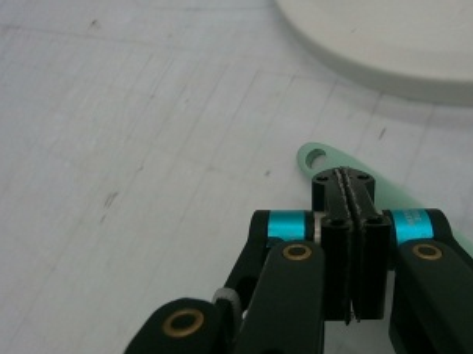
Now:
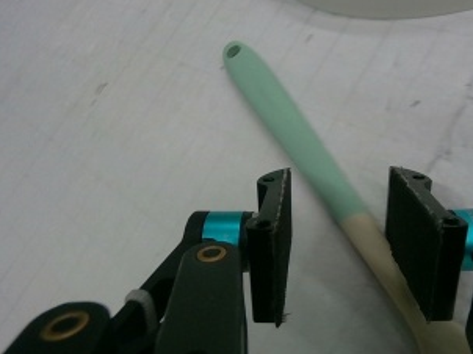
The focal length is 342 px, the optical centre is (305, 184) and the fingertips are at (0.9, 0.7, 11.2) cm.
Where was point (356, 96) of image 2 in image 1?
out of view
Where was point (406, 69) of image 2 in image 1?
out of view
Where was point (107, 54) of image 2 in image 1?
[112, 152]
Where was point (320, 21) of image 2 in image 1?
[392, 109]
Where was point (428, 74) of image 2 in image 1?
out of view
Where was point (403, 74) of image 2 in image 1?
out of view
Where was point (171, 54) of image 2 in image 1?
[195, 153]
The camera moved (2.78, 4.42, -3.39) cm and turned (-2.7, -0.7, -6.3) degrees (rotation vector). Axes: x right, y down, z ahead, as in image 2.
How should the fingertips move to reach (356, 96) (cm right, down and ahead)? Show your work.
In image 1: out of view, so can't triangulate
Estimated depth ~ 12.8 cm
Right of the camera = (x - centre x) * depth / focal length = (356 - 305) * 12.8 / 342 = 1.9 cm
Down from the camera = (y - centre y) * depth / focal length = (96 - 184) * 12.8 / 342 = -3.3 cm
From the fingertips = (right, down, depth) - fingertips = (1.9, -3.3, 12.8) - (0.9, 0.7, 11.2) = (1.0, -4.0, 1.6) cm
If I closed now, would that point be between the fingertips? no
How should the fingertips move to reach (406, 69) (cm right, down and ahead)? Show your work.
In image 1: out of view, so can't triangulate
Estimated depth ~ 12.5 cm
Right of the camera = (x - centre x) * depth / focal length = (406 - 305) * 12.5 / 342 = 3.7 cm
Down from the camera = (y - centre y) * depth / focal length = (69 - 184) * 12.5 / 342 = -4.2 cm
From the fingertips = (right, down, depth) - fingertips = (3.7, -4.2, 12.5) - (0.9, 0.7, 11.2) = (2.8, -4.9, 1.3) cm
If I closed now, would that point be between the fingertips? no
